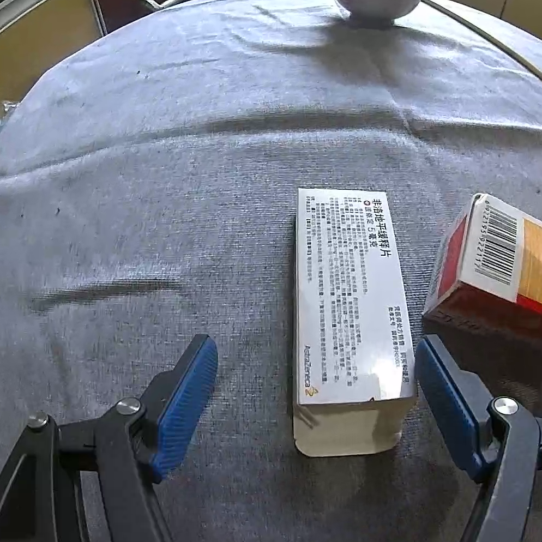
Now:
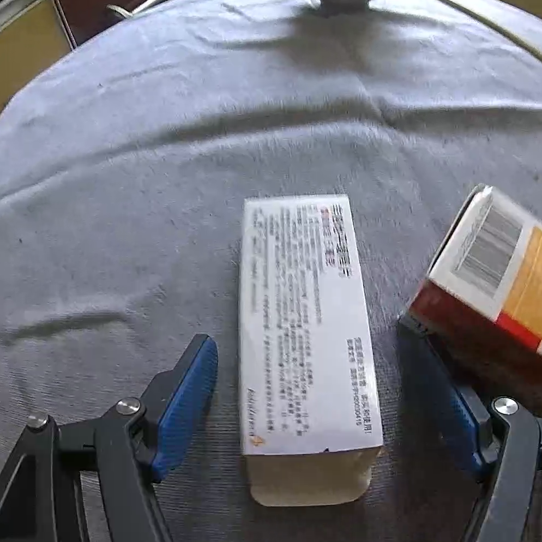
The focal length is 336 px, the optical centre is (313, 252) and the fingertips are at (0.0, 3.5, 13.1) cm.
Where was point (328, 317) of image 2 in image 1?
[372, 288]
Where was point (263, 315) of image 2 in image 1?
[318, 284]
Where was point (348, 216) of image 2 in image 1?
[387, 208]
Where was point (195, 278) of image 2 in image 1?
[247, 253]
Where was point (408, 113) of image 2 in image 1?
[432, 125]
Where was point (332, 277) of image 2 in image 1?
[376, 256]
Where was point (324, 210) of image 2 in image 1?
[367, 202]
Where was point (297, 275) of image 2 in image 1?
[347, 252]
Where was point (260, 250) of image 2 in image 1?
[313, 230]
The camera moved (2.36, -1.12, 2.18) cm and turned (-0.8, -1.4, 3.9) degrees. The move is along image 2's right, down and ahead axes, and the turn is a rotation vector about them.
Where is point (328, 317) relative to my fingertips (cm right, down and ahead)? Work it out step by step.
Same point in image 1: (372, 288)
Lens distortion: small
With the camera's turn undone = (372, 288) rotated by (0.8, 1.4, -3.9) degrees = (383, 279)
Disparity in x = 383 − 328 = 55 px
Pixels from centre = 383 − 313 = 70 px
Depth = (focal length × move right − pixels from centre × move ahead) / disparity = (336 × 2.36 − 70 × 2.18) / 55 = (792.96 − 152.6) / 55 = 640.36 / 55 = 11.6 cm
Right of the camera = (x − centre x) × depth / focal length = (328 − 313) × 11.6 / 336 = 0.5 cm
Down from the camera = (y − centre y) × depth / focal length = (317 − 252) × 11.6 / 336 = 2.2 cm
From the fingertips = (right, down, depth) − fingertips = (0.5, 2.2, 11.6) − (0.0, 3.5, 13.1) = (0.5, -1.3, -1.5) cm
Between the fingers? maybe
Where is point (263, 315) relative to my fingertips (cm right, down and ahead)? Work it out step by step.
Same point in image 1: (318, 284)
Lens distortion: small
With the camera's turn undone = (318, 284) rotated by (0.8, 1.4, -3.9) degrees = (328, 279)
Disparity in x = 328 − 263 = 65 px
Pixels from centre = 328 − 313 = 15 px
Depth = (focal length × move right − pixels from centre × move ahead) / disparity = (336 × 2.36 − 15 × 2.18) / 65 = (792.96 − 32.7) / 65 = 760.26 / 65 = 11.7 cm
Right of the camera = (x − centre x) × depth / focal length = (263 − 313) × 11.7 / 336 = -1.7 cm
Down from the camera = (y − centre y) × depth / focal length = (315 − 252) × 11.7 / 336 = 2.2 cm
From the fingertips = (right, down, depth) − fingertips = (-1.7, 2.2, 11.7) − (0.0, 3.5, 13.1) = (-1.7, -1.3, -1.4) cm
Between the fingers? maybe
